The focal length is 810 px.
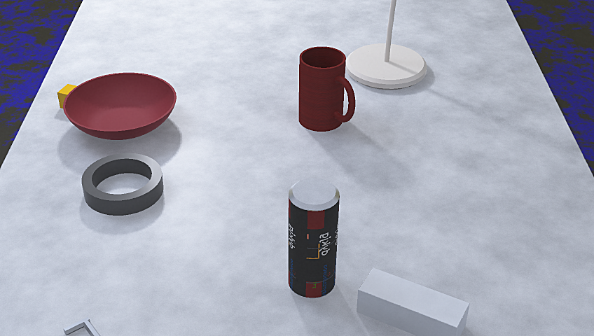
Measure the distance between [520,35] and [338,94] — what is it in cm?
45.1

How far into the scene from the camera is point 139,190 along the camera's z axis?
1.01m

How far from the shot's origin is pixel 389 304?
851 millimetres

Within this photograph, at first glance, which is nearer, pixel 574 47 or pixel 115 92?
pixel 115 92

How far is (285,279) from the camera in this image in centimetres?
92.2

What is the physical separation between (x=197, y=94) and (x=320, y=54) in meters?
0.21

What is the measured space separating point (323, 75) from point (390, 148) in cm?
13.9

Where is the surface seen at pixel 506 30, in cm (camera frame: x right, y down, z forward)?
(37.0, -24.4, 143.0)

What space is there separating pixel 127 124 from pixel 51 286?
0.33 m

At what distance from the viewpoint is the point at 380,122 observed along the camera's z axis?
3.892 ft

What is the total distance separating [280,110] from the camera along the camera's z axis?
3.969 ft

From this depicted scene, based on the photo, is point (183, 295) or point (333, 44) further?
point (333, 44)

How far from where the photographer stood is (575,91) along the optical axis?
250.9 cm

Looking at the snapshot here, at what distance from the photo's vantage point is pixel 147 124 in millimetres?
1102

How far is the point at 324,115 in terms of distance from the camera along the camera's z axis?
115.0 cm

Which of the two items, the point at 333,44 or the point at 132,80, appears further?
the point at 333,44

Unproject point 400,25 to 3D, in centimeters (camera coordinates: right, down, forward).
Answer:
(18.4, -25.4, 144.2)
